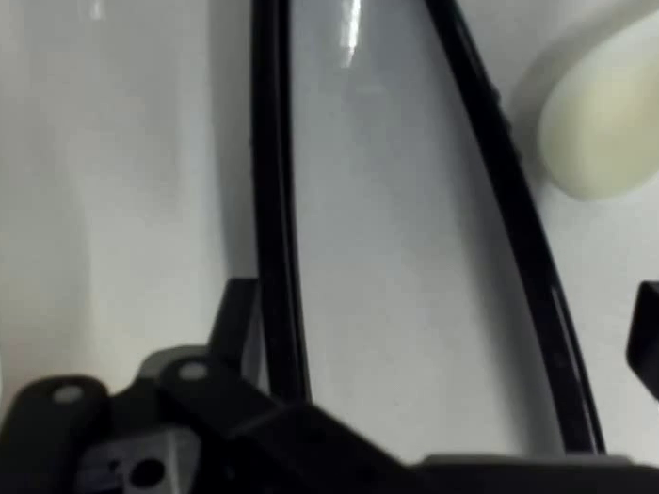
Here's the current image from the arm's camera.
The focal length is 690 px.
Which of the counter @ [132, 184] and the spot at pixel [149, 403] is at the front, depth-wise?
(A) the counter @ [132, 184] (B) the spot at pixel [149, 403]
(B)
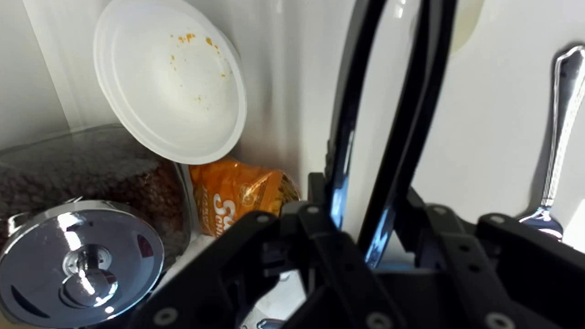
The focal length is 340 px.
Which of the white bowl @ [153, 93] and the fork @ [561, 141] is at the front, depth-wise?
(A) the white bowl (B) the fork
(B)
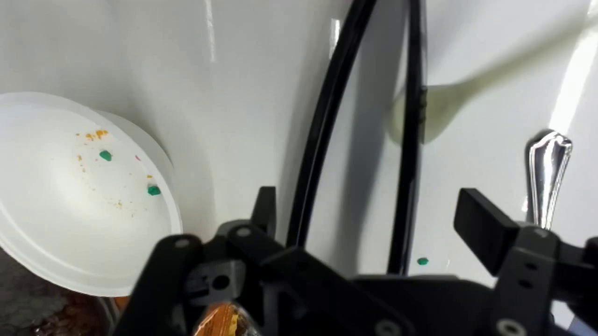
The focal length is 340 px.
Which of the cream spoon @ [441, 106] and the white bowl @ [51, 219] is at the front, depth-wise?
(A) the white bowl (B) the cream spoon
(B)
